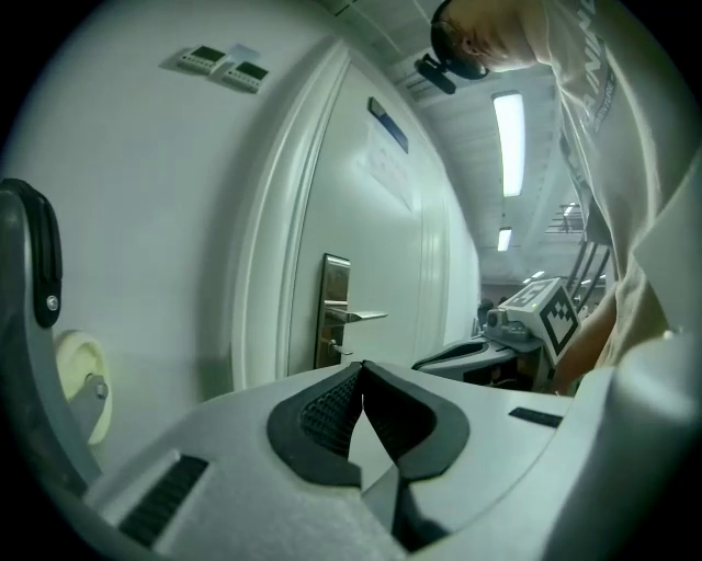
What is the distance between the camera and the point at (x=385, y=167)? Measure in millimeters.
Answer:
Somewhere near 511 millimeters.
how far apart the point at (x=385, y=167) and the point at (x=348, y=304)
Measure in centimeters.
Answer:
Best guess: 48.9 centimeters.
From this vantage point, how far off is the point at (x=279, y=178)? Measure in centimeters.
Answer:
It's roughly 24.0 centimeters from the lens.
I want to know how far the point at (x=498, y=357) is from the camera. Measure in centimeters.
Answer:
Looks like 12.7 centimeters.
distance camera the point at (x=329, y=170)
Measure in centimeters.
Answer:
34.3 centimeters, roughly.
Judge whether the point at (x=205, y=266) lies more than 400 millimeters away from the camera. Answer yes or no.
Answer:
no
